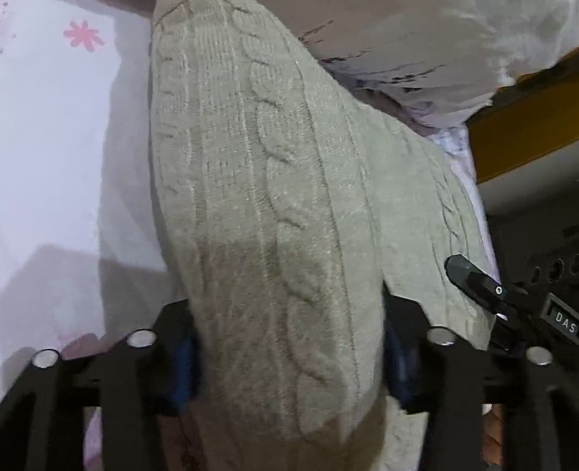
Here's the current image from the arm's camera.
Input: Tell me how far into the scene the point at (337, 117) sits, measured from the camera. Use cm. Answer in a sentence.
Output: From where the picture was taken, the point at (337, 117) is about 11.2 centimetres away.
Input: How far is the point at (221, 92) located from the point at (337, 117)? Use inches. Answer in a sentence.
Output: The distance of the point at (221, 92) from the point at (337, 117) is about 1.6 inches.
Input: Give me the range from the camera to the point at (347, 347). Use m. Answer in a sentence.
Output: From the viewpoint of this photo, the point at (347, 347) is 0.090 metres away.
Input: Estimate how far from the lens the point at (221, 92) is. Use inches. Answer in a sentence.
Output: The point at (221, 92) lies at roughly 4.0 inches from the camera.
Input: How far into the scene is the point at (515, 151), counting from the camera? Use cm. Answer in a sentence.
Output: The point at (515, 151) sits 131.9 centimetres from the camera.
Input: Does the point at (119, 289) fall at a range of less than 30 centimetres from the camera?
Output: yes
